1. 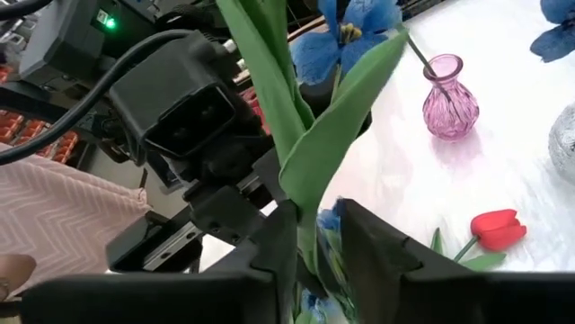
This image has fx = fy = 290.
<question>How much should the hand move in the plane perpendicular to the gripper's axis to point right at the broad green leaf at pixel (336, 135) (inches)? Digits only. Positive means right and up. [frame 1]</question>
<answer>(0.2, 1.2)</answer>
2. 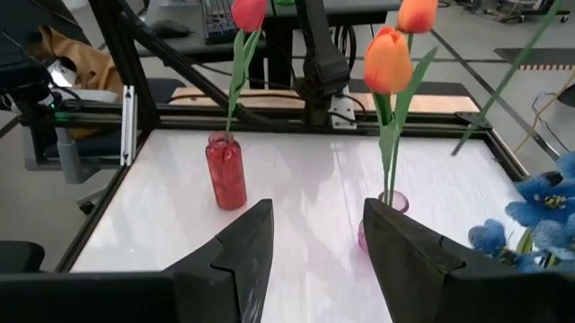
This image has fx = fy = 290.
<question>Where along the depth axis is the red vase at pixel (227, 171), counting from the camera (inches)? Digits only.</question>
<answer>16.8</answer>
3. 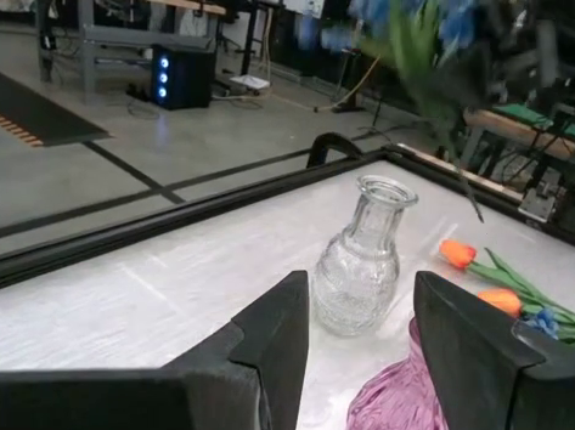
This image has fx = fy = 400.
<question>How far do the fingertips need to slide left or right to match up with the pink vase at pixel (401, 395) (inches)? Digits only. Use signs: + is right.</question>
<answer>1.2</answer>
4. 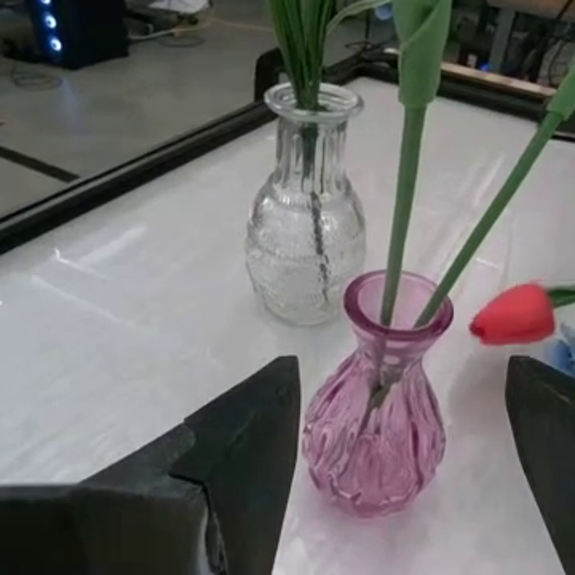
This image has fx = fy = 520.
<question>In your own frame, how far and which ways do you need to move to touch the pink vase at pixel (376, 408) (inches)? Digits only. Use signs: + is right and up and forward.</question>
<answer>(-0.1, -2.0, 2.7)</answer>
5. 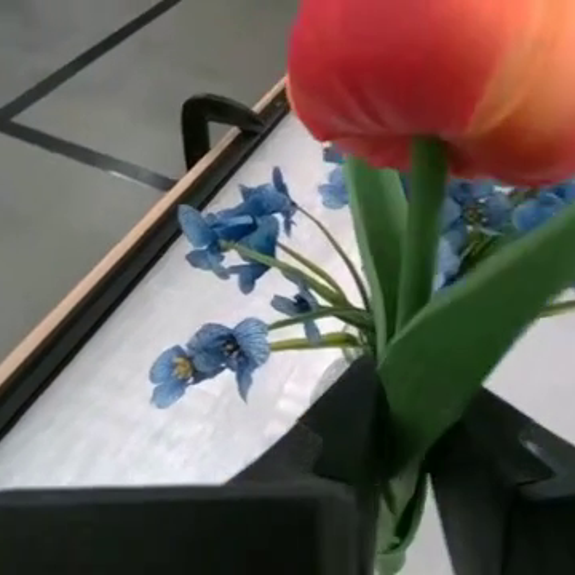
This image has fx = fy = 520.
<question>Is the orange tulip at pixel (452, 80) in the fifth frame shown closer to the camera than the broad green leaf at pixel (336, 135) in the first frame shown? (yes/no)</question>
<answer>yes</answer>
